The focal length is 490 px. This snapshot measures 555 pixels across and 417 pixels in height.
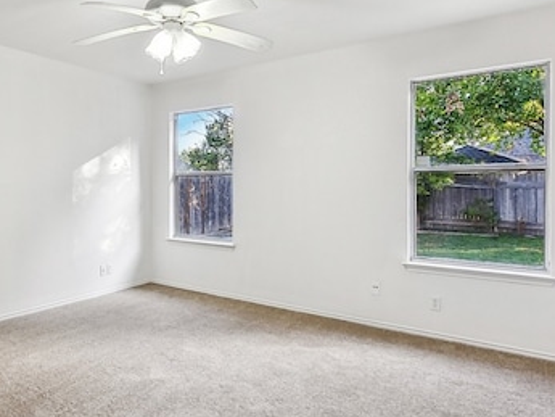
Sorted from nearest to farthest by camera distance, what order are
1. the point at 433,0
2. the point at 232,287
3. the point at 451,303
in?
the point at 433,0 → the point at 451,303 → the point at 232,287

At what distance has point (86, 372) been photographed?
302 centimetres

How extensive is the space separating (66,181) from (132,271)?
4.69 ft

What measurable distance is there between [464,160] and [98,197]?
11.4 ft

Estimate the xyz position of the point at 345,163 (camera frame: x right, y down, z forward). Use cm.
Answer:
(57, -41, 452)

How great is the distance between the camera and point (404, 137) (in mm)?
4268

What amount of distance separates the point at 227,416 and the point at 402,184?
8.18ft

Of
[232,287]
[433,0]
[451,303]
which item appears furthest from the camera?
[232,287]

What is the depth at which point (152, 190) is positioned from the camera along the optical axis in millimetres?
5754

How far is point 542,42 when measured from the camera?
3758 millimetres

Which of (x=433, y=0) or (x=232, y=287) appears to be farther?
(x=232, y=287)

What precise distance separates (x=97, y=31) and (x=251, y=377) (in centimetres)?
285

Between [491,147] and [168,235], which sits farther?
[168,235]

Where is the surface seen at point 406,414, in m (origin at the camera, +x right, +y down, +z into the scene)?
(0.66, 1.10, 2.79)

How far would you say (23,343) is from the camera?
3464 mm

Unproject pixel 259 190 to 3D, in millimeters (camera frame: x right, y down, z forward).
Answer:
(-207, -184, 5015)

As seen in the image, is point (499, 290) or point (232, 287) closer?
point (499, 290)

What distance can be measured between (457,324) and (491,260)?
560mm

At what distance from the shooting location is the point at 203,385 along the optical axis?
2.97m

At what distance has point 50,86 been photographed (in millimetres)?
4397

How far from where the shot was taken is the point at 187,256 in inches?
217

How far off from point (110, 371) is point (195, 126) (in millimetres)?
3187

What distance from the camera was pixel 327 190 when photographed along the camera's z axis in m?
4.63
